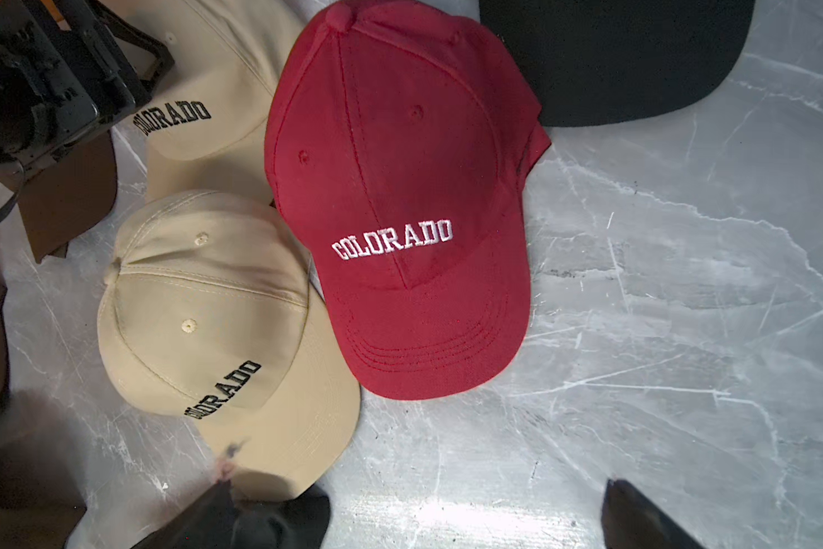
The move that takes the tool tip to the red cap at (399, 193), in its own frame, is thirteen millimetres to the left, thirty-seven millimetres up and one hundred fifty-five millimetres forward.
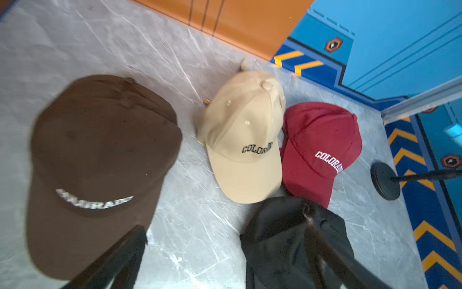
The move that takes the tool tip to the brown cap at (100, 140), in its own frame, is one hundred thirty-seven millimetres to the left, ten millimetres up and ninety-six millimetres forward.
